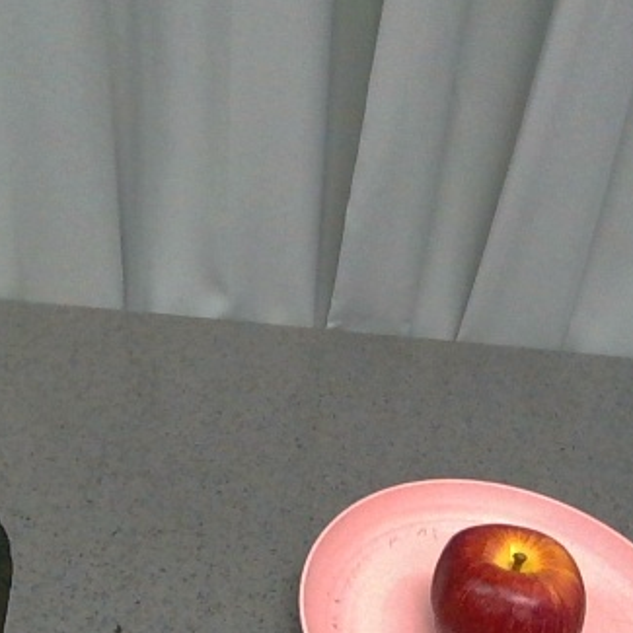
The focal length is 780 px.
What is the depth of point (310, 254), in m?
0.728
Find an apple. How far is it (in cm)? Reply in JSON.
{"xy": [505, 585], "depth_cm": 38.7}
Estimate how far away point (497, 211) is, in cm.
67.6
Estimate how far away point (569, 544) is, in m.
0.500
